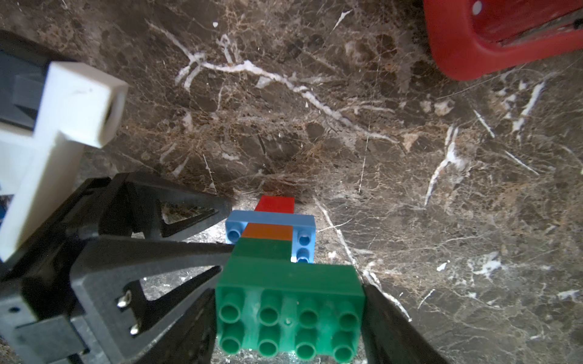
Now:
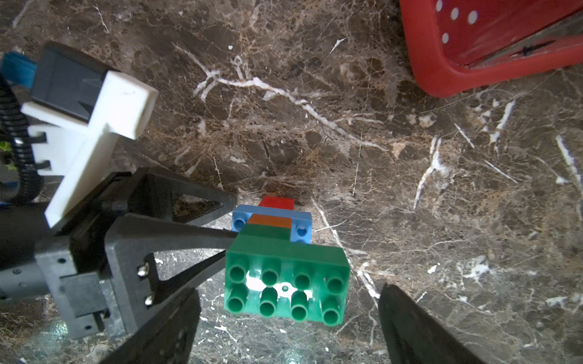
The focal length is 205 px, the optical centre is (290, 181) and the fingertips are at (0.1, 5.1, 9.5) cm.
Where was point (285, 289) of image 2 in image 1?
[288, 323]
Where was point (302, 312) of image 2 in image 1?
[309, 350]
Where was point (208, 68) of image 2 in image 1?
[190, 50]
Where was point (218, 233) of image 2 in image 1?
[210, 249]
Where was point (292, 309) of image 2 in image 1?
[297, 346]
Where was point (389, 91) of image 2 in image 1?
[401, 74]
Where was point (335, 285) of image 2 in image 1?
[349, 321]
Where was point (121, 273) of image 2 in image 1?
[96, 308]
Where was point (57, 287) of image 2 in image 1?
[15, 338]
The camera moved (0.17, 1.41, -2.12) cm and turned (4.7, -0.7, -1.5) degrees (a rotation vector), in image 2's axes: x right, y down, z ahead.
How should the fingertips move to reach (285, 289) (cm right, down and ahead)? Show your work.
Match in image 1: (288, 323)
Lens distortion: small
Without the rotation = (288, 323) rotated by (-4.7, 0.7, 1.5) degrees = (286, 349)
Shift in y = 349 − 289 = 60 px
Pixels from centre = 349 − 181 = 168 px
Depth = (focal length × move down − pixels from centre × move ahead) ÷ shift = (205 × 1.41 − 168 × (-2.12)) ÷ 60 = (289.05 − (-356.16)) ÷ 60 = 645.21 ÷ 60 = 10.8 cm
Right of the camera ≈ -0.3 cm
Down from the camera ≈ 5.4 cm
From the fingertips = (right, down, depth) − fingertips = (-0.3, 5.4, 10.8) − (0.1, 5.1, 9.5) = (-0.4, 0.3, 1.3) cm
Between the fingers? maybe
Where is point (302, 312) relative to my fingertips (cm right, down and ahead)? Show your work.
Match in image 1: (309, 350)
Lens distortion: small
Without the rotation = (309, 350) rotated by (-4.7, 0.7, 1.5) degrees = (308, 381)
Shift in y = 381 − 312 = 69 px
Pixels from centre = 381 − 181 = 200 px
Depth = (focal length × move down − pixels from centre × move ahead) ÷ shift = (205 × 1.41 − 200 × (-2.12)) ÷ 69 = (289.05 − (-424)) ÷ 69 = 713.05 ÷ 69 = 10.3 cm
Right of the camera ≈ 0.6 cm
Down from the camera ≈ 6.2 cm
From the fingertips = (right, down, depth) − fingertips = (0.6, 6.2, 10.3) − (0.1, 5.1, 9.5) = (0.5, 1.1, 0.8) cm
Between the fingers? maybe
